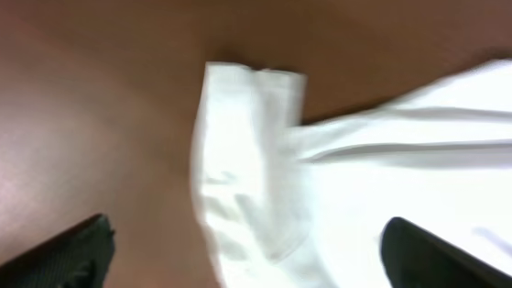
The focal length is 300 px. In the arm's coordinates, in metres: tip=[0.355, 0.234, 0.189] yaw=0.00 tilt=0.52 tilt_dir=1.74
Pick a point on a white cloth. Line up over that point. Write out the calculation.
White cloth: pixel (430, 160)
Where the gripper would land: (267, 175)
Error right in the image ≈ 0.151 m
Error up in the image ≈ 0.016 m
Image right, in the arm's axes = (cos(yaw), sin(yaw)) = (cos(0.00), sin(0.00)) = (1.000, 0.000)
Image up, in the arm's axes = (-sin(yaw), cos(yaw)) = (0.000, 1.000)
Move = error right · image right + error up · image up = 0.151 · (1.000, 0.000) + 0.016 · (0.000, 1.000) = (0.151, 0.016) m
New position = tip + move = (0.355, 0.234) + (0.151, 0.016) = (0.506, 0.250) m
Distance to move = √(0.151² + 0.016²) = 0.152 m
Lined up before the move (within 0.02 m)? 0.152 ≥ 0.02, so no
